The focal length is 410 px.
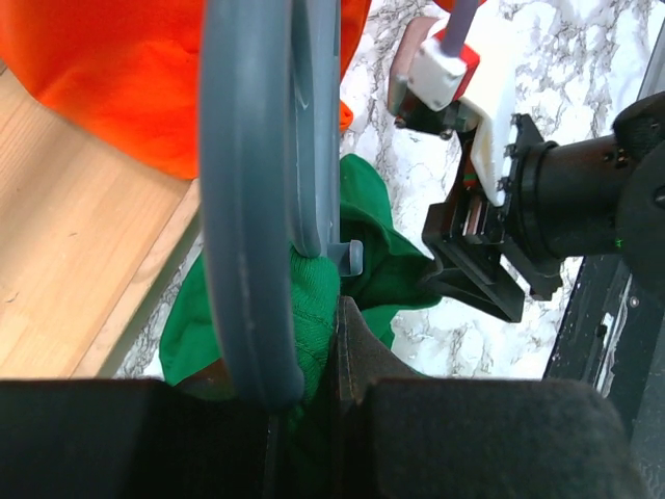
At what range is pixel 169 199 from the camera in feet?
1.26

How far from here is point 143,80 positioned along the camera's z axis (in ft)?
1.21

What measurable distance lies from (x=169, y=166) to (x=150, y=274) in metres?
0.10

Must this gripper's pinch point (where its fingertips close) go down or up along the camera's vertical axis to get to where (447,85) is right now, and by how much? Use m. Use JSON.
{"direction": "up", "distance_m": 0.082}

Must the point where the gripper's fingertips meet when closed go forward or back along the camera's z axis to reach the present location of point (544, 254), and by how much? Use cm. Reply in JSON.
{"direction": "forward", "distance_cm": 5.2}

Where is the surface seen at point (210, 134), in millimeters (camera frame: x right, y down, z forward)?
(-13, -13, 43)

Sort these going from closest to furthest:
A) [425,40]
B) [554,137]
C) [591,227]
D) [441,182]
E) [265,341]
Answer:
[265,341], [425,40], [591,227], [441,182], [554,137]

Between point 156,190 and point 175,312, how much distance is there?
0.12 meters

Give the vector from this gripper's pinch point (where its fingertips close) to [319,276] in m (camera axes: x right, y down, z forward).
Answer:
(0.003, -0.013, -0.041)

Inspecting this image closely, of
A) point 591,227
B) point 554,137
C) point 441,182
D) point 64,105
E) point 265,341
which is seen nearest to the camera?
point 265,341

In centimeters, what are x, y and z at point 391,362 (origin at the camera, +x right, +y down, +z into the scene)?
(1.1, 2.2, 8.5)

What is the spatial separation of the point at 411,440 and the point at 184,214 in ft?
1.12

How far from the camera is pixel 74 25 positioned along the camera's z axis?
1.073 ft

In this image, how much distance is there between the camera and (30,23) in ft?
0.99

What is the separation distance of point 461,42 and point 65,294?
0.37 metres

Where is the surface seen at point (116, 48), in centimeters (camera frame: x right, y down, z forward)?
(-19.7, -18.6, 36.2)

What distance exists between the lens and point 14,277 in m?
0.35

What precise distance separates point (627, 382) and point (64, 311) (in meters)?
0.59

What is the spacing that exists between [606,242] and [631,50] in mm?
542

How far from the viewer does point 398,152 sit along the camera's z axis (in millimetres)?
450

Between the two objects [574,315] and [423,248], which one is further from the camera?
[574,315]

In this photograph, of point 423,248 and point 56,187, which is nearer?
point 56,187

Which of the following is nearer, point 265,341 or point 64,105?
point 265,341

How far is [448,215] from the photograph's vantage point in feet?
0.62

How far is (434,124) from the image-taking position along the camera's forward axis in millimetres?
172

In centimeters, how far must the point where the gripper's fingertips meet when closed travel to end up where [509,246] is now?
10.4

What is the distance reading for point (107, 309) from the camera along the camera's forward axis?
14.11 inches
